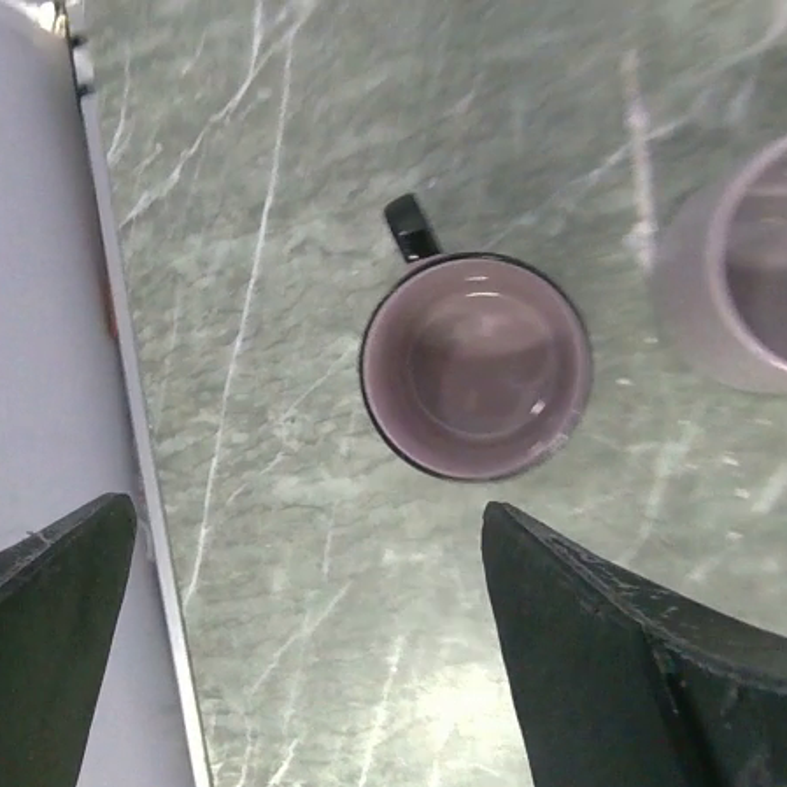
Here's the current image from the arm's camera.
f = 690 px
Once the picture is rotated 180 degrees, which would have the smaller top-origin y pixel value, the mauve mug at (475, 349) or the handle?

The mauve mug

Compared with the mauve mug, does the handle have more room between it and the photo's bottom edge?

Yes

